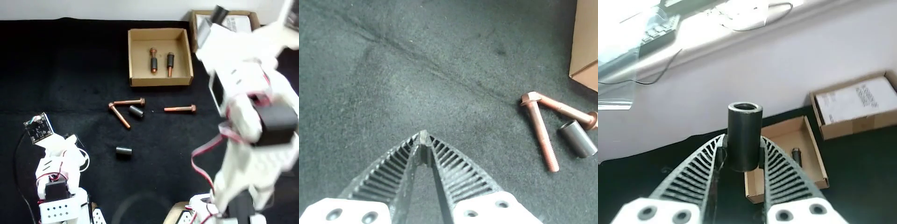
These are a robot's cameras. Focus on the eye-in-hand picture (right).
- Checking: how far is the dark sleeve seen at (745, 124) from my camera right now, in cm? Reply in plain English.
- The distance between the lens and the dark sleeve seen at (745, 124) is 11.9 cm.
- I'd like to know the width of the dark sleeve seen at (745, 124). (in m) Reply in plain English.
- The dark sleeve seen at (745, 124) is roughly 0.020 m across.
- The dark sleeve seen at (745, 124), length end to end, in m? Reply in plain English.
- Taking its longest dimension, the dark sleeve seen at (745, 124) measures about 0.043 m.
